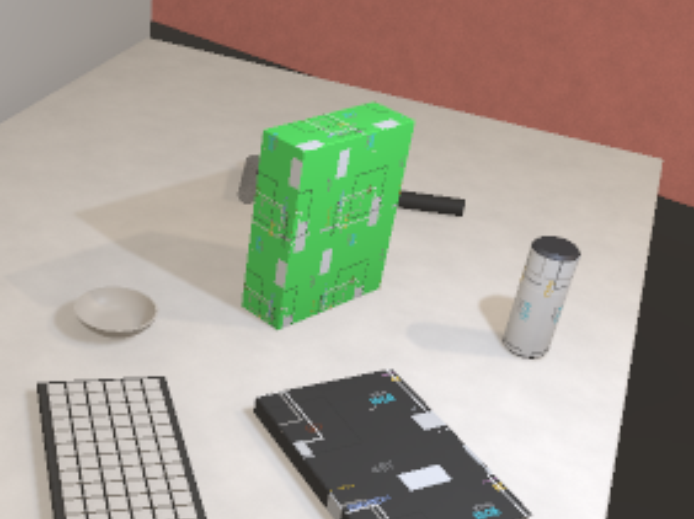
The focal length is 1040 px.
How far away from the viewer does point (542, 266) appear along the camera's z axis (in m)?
1.159

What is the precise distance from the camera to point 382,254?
1.272 meters

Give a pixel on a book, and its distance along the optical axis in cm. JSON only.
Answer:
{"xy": [390, 471], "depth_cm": 96.3}

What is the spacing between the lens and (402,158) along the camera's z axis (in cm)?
121.4

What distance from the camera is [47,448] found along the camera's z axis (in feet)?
3.012

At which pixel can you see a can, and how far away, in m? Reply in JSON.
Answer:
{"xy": [540, 296], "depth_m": 1.173}

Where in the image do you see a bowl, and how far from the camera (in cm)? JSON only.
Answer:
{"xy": [116, 311], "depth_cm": 115.6}

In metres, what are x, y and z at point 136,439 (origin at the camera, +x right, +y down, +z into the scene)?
(-0.197, 0.168, 0.952)

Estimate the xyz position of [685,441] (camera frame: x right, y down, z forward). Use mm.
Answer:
(709, 387, 2248)

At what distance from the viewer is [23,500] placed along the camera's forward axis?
874 mm

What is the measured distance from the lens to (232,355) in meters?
1.124

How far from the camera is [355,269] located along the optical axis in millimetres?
1243

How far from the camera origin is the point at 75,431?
3.088 ft
